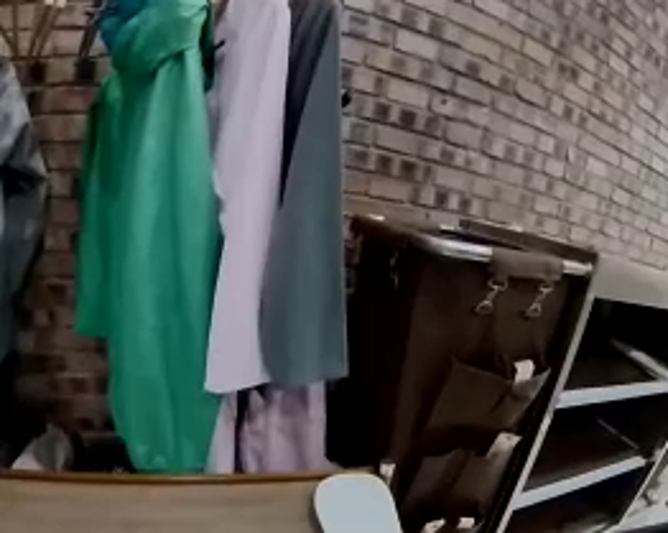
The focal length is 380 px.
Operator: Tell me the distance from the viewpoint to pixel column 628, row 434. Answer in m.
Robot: 1.06m
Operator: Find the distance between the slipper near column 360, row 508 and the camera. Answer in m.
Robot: 0.48m
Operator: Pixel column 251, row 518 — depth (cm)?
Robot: 48cm
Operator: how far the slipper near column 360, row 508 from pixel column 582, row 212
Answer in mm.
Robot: 1256mm
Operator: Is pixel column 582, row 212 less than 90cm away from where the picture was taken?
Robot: no
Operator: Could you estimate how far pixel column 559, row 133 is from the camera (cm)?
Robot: 112cm
